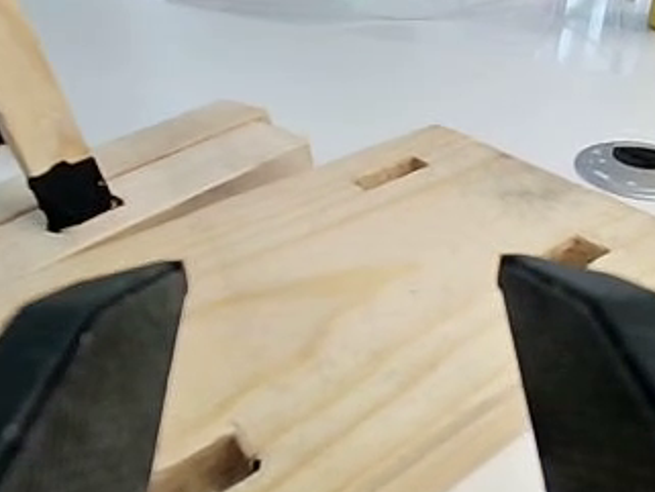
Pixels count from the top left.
Query: Which one is less deep in the scene, point (394, 50) or point (351, 182)?
Result: Point (351, 182)
Query: Is point (419, 403) nearer to the camera than point (19, 237), or the other way round?
Result: Point (419, 403)
Query: What depth does the camera see point (5, 123) at? Roughly is fine. Say it as you would aloud.
Result: Twenty-two centimetres
Query: Identify whichever of point (276, 174) and point (384, 213) lies farther from the camera.
Result: Point (276, 174)
Query: Distance between point (384, 213) and point (19, 237) please
Roughly is fine. Say it as you would aloud.
Result: Fourteen centimetres
